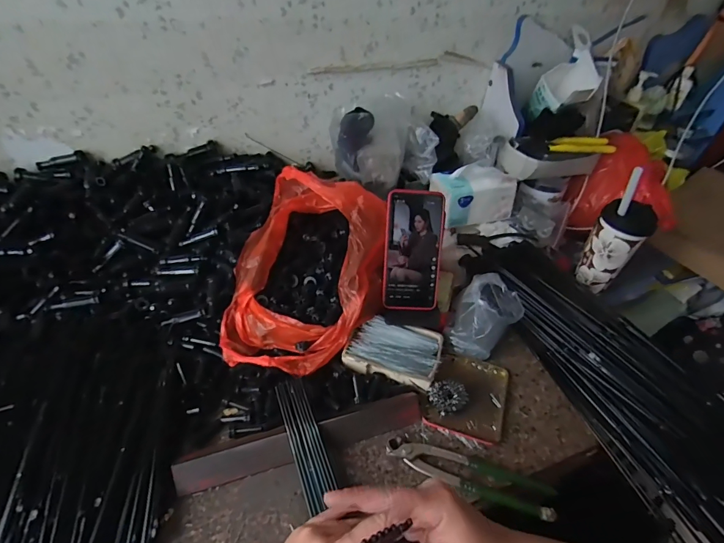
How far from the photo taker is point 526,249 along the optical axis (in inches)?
29.32

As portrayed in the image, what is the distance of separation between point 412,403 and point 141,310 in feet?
1.257

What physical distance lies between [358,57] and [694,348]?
1.168m

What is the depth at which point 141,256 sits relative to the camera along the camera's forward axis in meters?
0.632

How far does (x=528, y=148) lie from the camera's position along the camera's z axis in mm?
802

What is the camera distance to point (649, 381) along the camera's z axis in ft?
1.667

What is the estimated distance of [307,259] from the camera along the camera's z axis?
0.603 m

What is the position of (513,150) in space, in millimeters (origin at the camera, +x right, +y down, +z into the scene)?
(298, -234, 781)

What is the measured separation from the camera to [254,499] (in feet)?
1.441

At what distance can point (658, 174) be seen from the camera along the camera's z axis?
30.33 inches

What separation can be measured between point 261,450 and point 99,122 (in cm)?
57.1

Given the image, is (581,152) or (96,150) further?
(581,152)

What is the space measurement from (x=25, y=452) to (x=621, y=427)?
0.679 meters

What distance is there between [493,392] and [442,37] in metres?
0.641

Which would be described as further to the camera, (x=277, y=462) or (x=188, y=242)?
(x=188, y=242)

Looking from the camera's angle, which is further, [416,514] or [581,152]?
[581,152]

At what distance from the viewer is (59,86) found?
63.4 centimetres

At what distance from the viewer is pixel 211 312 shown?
556mm

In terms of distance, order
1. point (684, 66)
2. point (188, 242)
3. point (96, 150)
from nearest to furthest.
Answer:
1. point (188, 242)
2. point (96, 150)
3. point (684, 66)

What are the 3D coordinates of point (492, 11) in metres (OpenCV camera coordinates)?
(0.246, -0.484, 0.765)

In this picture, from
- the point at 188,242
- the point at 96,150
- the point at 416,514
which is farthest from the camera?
the point at 96,150

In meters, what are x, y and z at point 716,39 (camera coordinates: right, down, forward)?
(0.835, -0.543, 0.918)

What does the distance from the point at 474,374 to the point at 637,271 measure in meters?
0.444
